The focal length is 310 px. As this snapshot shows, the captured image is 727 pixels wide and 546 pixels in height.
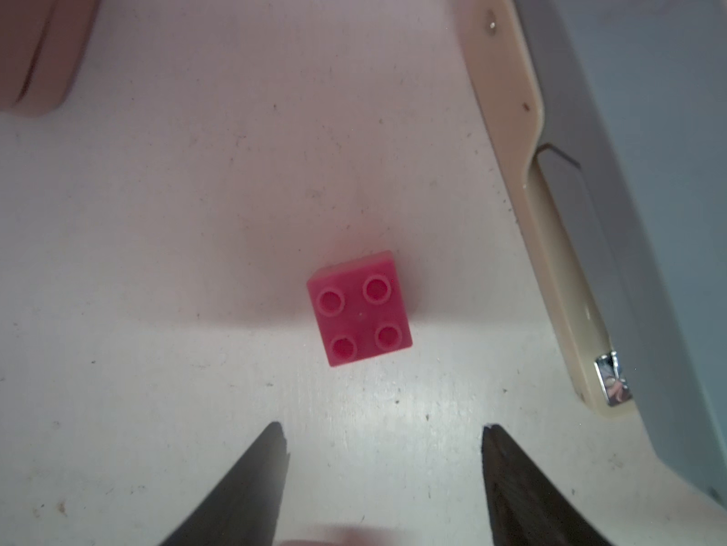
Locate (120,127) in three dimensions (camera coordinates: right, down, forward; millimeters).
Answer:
(-90, -51, 118)

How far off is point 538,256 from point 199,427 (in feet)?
0.523

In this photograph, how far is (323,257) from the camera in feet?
0.410

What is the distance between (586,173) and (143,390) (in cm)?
18.0

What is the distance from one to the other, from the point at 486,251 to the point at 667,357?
6.2 centimetres

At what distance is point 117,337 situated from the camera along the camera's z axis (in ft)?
0.439

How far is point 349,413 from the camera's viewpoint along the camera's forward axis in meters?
0.138

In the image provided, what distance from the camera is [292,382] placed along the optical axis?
136mm

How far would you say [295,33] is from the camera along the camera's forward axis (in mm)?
110

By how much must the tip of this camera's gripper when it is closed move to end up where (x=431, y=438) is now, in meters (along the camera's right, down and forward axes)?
(0.026, 0.021, 0.043)

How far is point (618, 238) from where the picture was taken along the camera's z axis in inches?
2.91

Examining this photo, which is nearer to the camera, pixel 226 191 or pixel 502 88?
pixel 502 88

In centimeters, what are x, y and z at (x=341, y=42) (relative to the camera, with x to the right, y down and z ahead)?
(-0.8, -7.8, 11.0)

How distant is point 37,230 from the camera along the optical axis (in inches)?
4.97

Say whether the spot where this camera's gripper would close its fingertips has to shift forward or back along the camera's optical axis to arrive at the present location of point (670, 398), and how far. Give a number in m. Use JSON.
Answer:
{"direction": "back", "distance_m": 0.019}

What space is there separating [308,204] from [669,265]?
10.9cm

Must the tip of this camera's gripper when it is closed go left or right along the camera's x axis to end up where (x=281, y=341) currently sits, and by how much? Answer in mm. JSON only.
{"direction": "left", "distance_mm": 40}

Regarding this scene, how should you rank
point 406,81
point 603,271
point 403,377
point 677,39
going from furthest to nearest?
point 403,377
point 406,81
point 603,271
point 677,39

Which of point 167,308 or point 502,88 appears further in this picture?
point 167,308

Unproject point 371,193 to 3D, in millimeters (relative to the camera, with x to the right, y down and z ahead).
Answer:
(3, -29, 120)

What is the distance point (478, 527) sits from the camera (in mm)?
147

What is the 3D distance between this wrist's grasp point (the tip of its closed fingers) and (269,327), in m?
0.063

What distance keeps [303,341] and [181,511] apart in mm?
100

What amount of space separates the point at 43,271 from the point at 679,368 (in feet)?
0.705

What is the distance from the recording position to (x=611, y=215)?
73 millimetres

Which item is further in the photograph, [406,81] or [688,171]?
[406,81]

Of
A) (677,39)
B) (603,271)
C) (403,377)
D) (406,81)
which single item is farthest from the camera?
(403,377)
